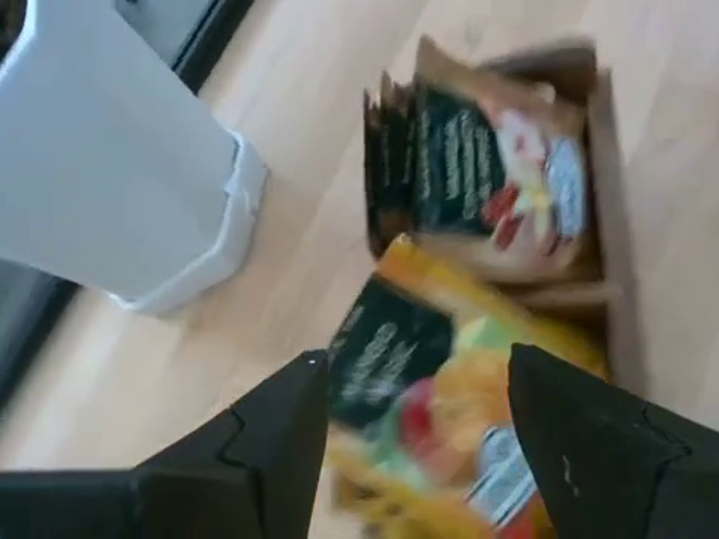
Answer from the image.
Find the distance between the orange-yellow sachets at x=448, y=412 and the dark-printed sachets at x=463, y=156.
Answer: about 7.5 centimetres
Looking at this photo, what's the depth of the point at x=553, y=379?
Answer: about 8.4 centimetres
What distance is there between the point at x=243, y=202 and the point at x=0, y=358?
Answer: about 20.6 centimetres
